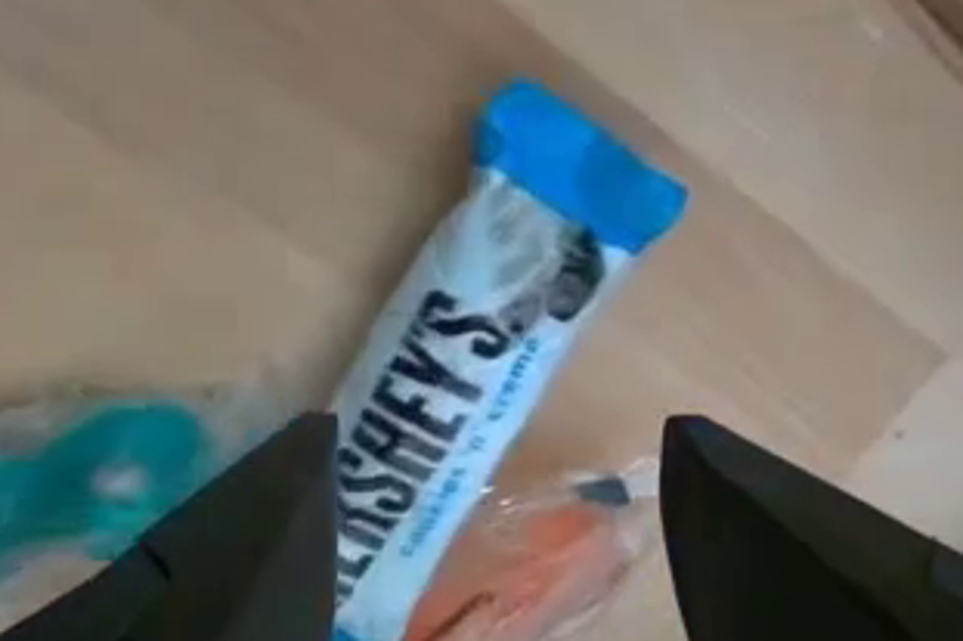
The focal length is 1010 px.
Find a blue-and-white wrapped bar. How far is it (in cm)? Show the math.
Position in the image: (453, 419)
Opposite edges: (369, 335), (522, 429)
Size in pixels = sqrt((522 - 369)^2 + (429 - 335)^2) = 180 px
Physical size: about 2.7 cm
Distance = focal length * physical size / size in pixels = 1010 * 2.7 / 180 = 15.2 cm
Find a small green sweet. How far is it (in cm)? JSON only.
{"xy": [35, 493], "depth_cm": 14.8}
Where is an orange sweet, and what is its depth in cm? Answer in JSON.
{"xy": [512, 593], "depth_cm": 18.0}
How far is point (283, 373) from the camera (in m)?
0.154
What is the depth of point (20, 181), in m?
0.135
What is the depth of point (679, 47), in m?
0.145
